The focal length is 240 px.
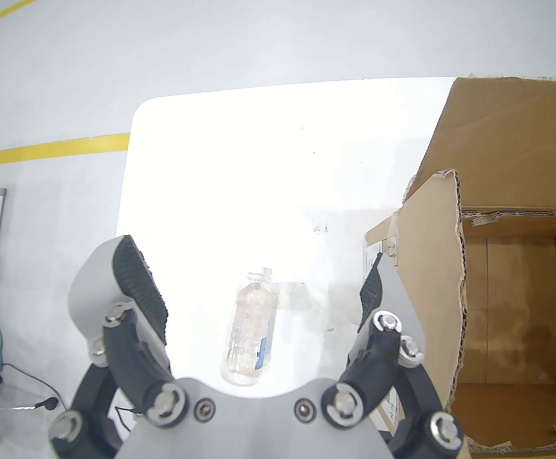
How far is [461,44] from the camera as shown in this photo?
1.085m

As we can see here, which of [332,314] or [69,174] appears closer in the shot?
[332,314]

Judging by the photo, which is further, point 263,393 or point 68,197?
point 68,197

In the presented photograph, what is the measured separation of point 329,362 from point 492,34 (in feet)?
5.289

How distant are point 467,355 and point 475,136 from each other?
13.35 inches

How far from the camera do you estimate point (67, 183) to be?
1202 millimetres

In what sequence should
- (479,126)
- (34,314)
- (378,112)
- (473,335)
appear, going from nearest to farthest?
(479,126), (473,335), (378,112), (34,314)

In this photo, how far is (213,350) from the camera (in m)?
0.396

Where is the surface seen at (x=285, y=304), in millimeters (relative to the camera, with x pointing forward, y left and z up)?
(397, -14, -127)

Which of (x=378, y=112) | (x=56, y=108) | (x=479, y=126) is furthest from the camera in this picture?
(x=56, y=108)

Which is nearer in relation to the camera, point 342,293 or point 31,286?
point 342,293

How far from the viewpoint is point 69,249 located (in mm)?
1133

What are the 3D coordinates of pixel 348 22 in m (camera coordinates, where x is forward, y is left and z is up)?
(1.163, -0.340, 1.003)

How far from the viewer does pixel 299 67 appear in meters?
1.152

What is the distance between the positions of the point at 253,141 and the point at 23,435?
6.308 feet

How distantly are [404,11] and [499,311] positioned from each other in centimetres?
144.0

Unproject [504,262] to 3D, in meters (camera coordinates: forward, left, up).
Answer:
(0.368, -0.351, -0.050)

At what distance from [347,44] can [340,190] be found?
43.59 inches

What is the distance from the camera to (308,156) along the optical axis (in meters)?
0.436

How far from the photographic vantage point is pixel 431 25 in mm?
1116

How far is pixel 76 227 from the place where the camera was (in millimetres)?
1151

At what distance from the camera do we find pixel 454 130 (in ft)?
0.589

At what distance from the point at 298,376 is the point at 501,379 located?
12.12 inches
